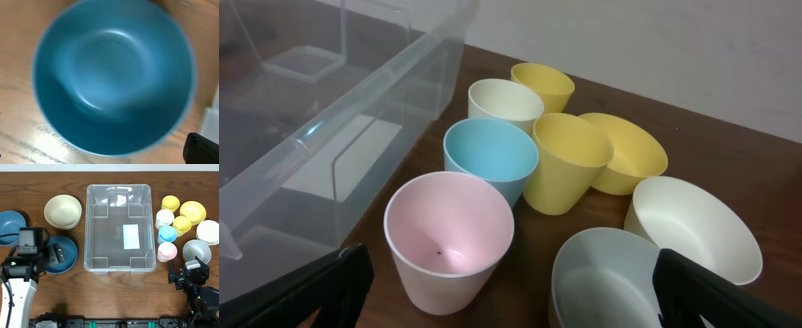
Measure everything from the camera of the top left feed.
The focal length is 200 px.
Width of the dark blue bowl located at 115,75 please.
6.5 inches
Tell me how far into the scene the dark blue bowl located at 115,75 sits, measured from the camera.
10.2 inches
